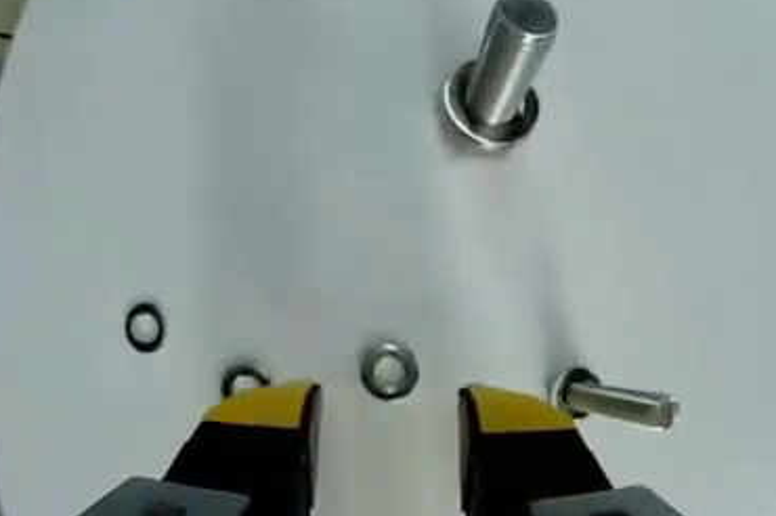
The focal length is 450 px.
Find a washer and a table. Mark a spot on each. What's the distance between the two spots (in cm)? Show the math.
Washer: at (391, 368), depth ≈ 14.0 cm
Table: at (210, 61), depth ≈ 18.1 cm
Offset across the image ≈ 13.9 cm
Depth offset = 18.1 − 14.0 = 4.1 cm
Distance = √(offset across the image² + depth offset²) = √(13.9² + 4.1²) = 14.5 cm
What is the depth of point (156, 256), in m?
0.154
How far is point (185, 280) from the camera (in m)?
0.151
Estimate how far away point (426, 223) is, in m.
0.155
